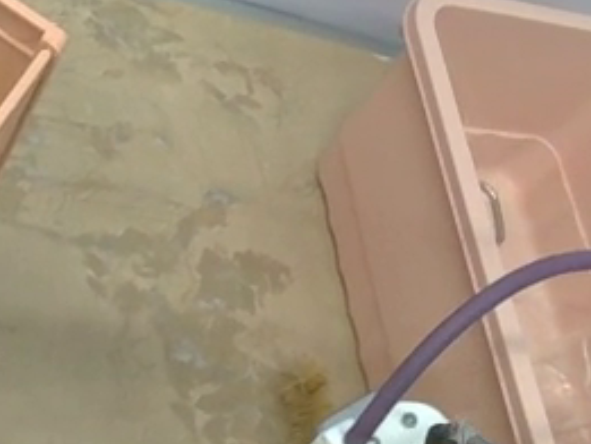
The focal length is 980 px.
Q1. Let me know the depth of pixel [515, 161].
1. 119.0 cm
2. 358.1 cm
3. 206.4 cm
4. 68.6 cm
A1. 4.

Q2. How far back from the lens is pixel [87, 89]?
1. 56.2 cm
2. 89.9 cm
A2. 1.

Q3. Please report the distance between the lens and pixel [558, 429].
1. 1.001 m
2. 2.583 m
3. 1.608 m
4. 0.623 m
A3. 4.

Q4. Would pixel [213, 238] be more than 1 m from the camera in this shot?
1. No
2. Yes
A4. 1.

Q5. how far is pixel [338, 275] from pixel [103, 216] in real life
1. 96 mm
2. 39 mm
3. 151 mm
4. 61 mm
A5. 3.

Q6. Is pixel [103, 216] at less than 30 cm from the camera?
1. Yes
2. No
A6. 2.

